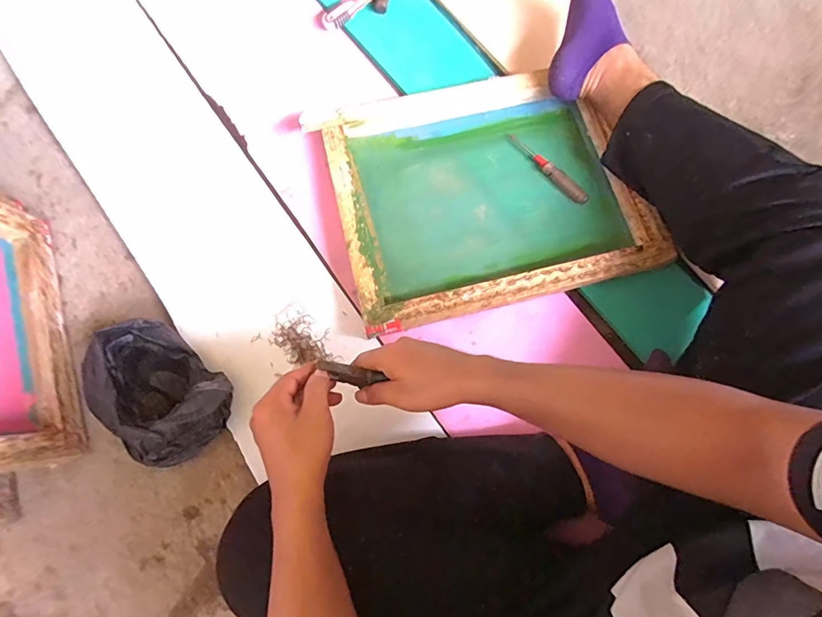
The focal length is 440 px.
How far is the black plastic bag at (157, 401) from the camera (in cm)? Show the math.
Endpoints: (95, 332), (204, 448)
Actual span ≈ 21.4 cm
Span in the image = √((204 - 95)² + (448 - 332)²) = 159 px
Depth = focal length · actual span / span in the image = 440 · 21.4 / 159 = 59.2 cm
